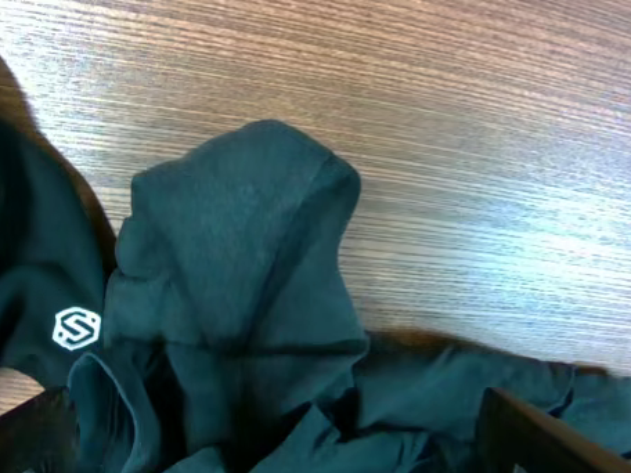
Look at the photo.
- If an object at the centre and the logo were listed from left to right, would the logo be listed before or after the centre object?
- Before.
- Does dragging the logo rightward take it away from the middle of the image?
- No.
